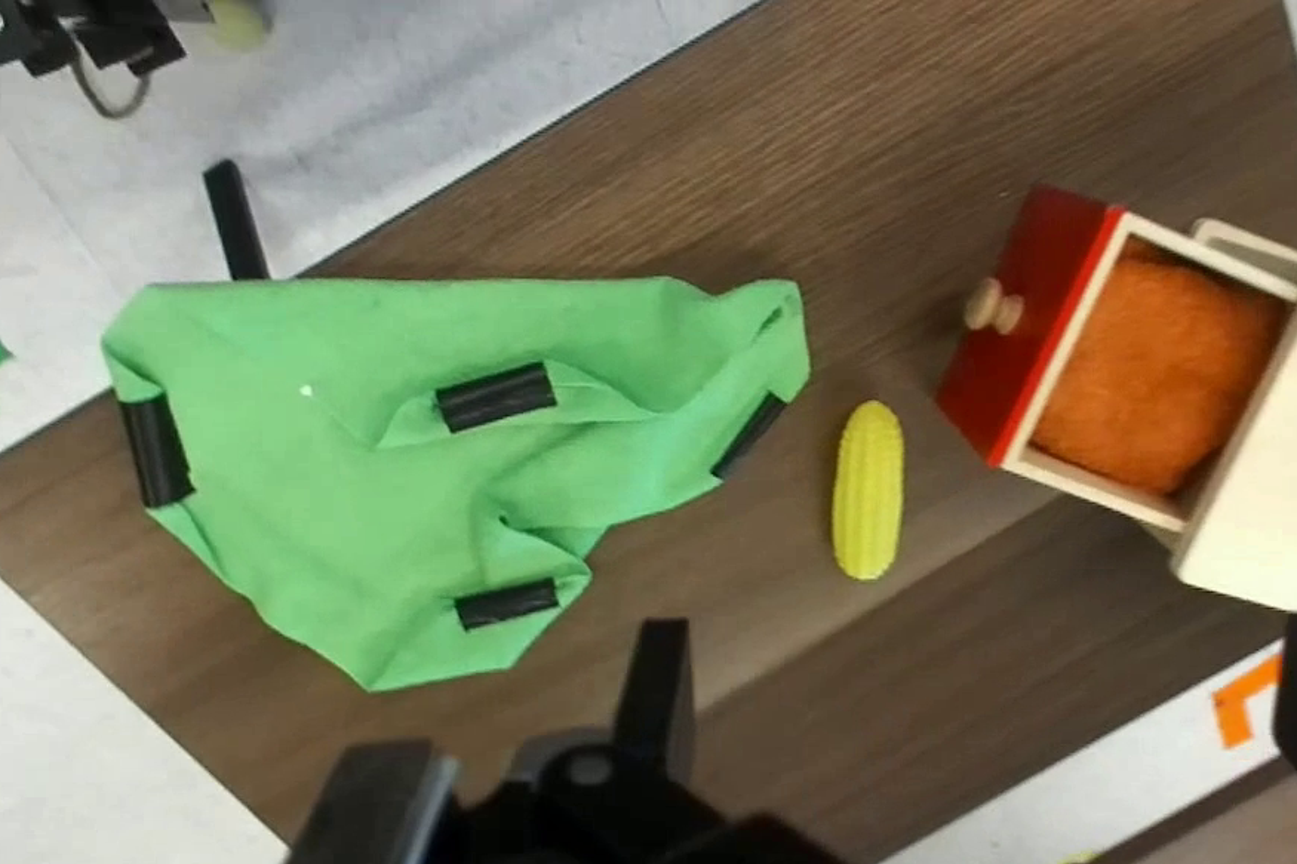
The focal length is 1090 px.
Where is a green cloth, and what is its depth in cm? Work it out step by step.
Position in the image: (363, 443)
Edges: (455, 283), (457, 674)
Size in pixels = √((457 - 455)² + (674 - 283)²) = 391 px
True size ≈ 18.4 cm
Depth = focal length · true size / size in pixels = 1090 · 18.4 / 391 = 51.3 cm
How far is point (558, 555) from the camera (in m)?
0.509
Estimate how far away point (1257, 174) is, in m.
0.508
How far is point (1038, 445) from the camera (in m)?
0.439
